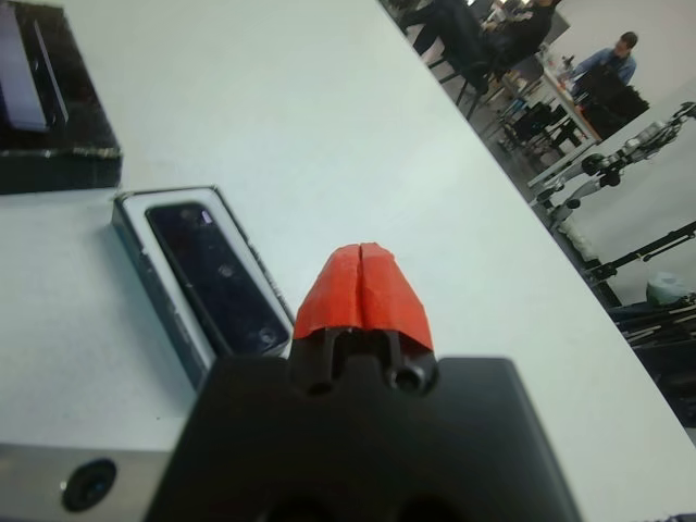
point <119, 74> camera depth ... 20.2 cm.
point <436, 264> depth estimate ... 30.4 cm.
measured distance point <621, 179> to point <436, 264> ... 337.2 cm.
point <276, 297> camera depth ... 15.9 cm.
3D distance between point <276, 297> and point <351, 157> ... 20.1 cm.
point <153, 430> z distance from camera ... 12.6 cm.
